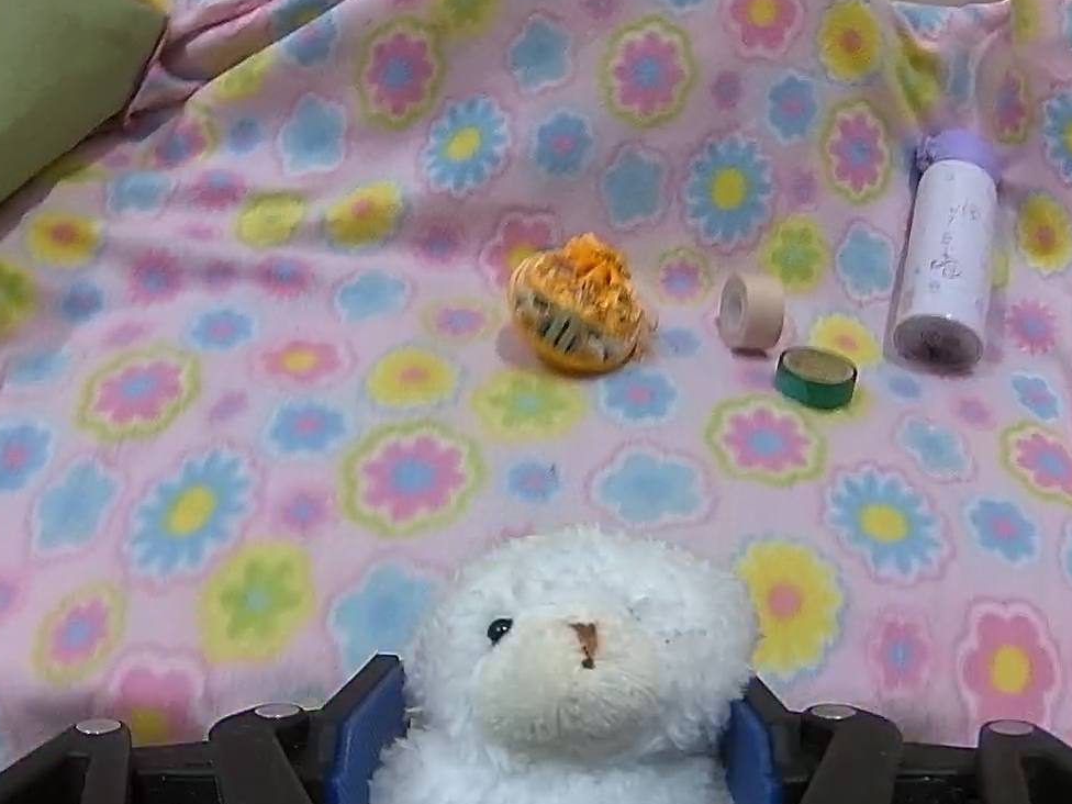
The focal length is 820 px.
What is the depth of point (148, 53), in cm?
52.0
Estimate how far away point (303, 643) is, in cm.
31.2
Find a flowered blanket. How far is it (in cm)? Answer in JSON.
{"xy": [335, 293], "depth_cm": 50.4}
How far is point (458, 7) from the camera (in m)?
0.50
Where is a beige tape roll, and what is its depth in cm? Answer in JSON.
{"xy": [749, 313], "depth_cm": 47.7}
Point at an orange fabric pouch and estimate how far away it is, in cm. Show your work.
Pixel: (582, 313)
Opposite edges: (552, 249), (604, 373)
Apparent span = √((604 - 552)² + (373 - 249)²) = 134 px
Real span ≈ 7.8 cm
Depth = focal length · real span / apparent span = 820 · 7.8 / 134 = 47.7 cm
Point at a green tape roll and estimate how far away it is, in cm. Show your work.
Pixel: (818, 376)
Opposite edges: (776, 369), (855, 388)
Apparent span = √((855 - 776)² + (388 - 369)²) = 81 px
Real span ≈ 4.8 cm
Depth = focal length · real span / apparent span = 820 · 4.8 / 81 = 48.6 cm
